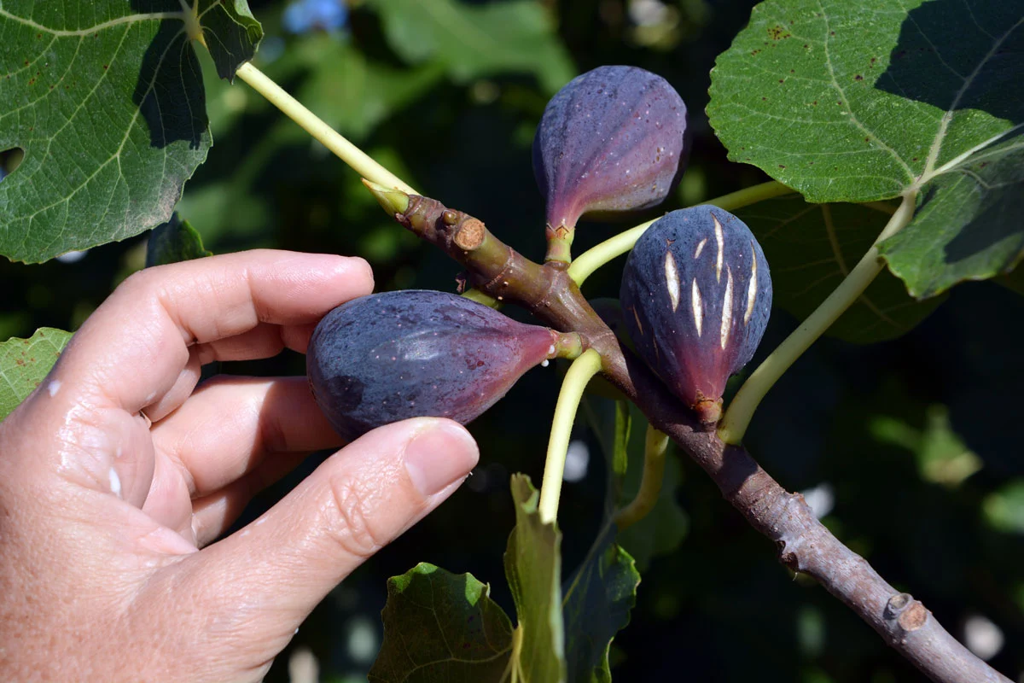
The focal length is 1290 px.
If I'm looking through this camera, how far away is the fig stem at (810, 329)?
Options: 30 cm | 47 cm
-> 30 cm
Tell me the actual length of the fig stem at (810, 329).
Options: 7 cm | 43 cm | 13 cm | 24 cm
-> 7 cm
